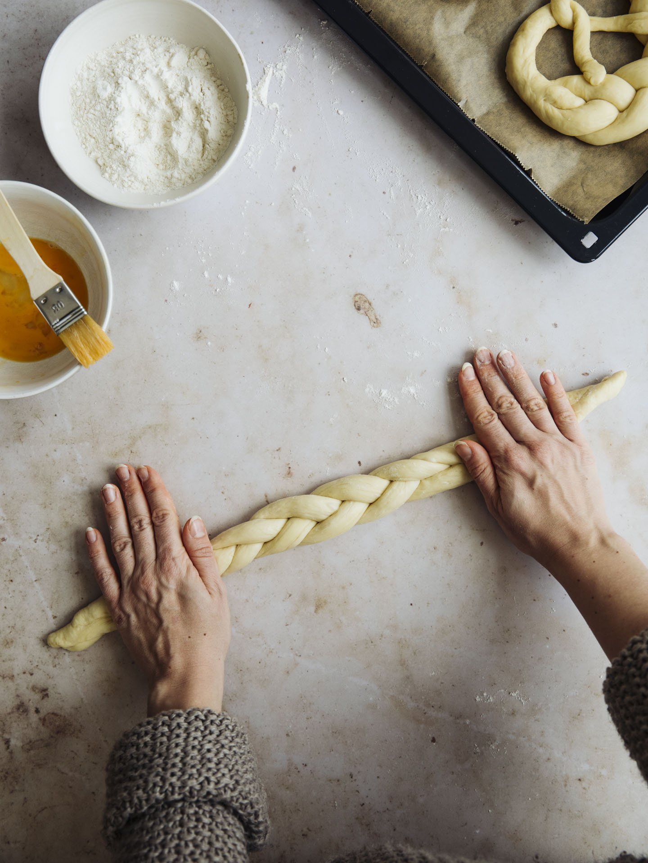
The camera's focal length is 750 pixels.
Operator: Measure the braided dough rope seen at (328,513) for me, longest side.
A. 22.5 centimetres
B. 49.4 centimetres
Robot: B.
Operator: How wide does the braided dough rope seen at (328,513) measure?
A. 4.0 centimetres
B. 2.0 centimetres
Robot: A.
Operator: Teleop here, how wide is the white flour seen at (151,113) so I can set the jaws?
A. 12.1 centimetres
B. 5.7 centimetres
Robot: A.
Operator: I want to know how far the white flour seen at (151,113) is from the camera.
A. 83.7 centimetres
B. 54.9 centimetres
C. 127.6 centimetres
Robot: B.
